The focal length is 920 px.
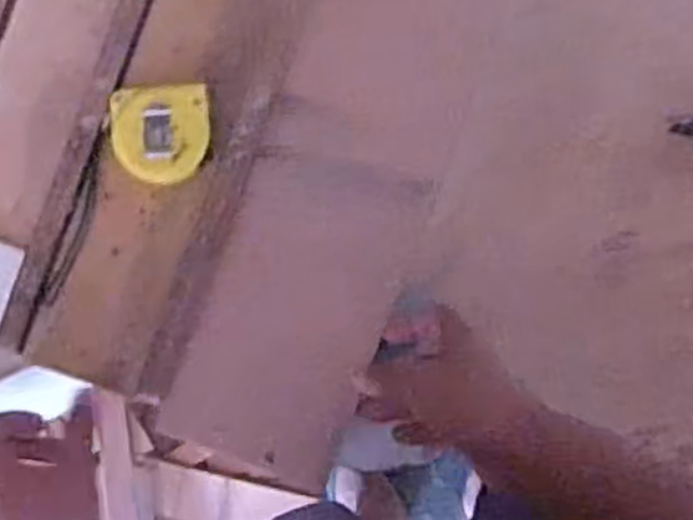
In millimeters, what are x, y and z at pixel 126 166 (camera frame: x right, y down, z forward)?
(-149, -63, 619)

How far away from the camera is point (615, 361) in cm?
67.0

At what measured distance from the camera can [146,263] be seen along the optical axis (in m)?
0.641

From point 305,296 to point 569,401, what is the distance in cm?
20.4

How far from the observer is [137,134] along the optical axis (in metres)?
0.617

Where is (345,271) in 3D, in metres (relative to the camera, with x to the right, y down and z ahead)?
(-0.001, 0.008, 0.659)

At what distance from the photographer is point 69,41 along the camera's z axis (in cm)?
67.8

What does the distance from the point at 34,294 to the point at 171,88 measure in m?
0.168

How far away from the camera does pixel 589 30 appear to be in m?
0.681

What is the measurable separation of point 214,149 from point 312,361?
16.3cm

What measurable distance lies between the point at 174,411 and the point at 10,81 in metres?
0.274

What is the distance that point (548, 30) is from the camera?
26.95 inches

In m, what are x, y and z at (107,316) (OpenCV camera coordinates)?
(-0.166, 0.039, 0.633)

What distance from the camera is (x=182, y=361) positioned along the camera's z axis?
0.638 m

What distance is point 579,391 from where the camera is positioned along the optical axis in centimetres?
66.9

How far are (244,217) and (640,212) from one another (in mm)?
286

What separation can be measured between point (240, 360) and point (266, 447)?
2.47 inches

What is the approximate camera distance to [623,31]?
2.220ft
